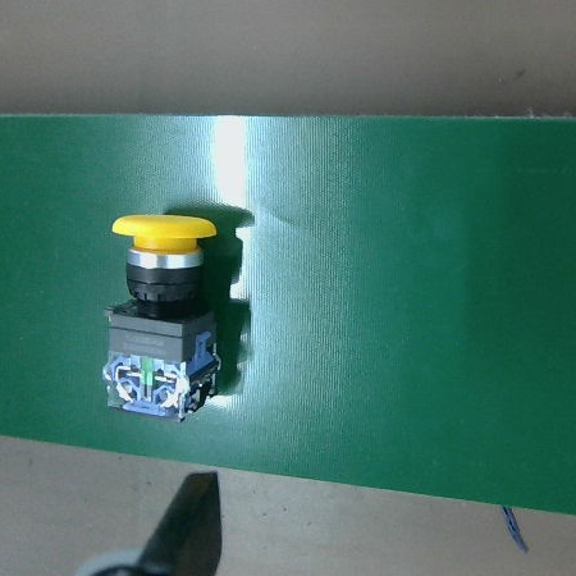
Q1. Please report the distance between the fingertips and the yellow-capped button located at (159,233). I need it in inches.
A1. 5.1

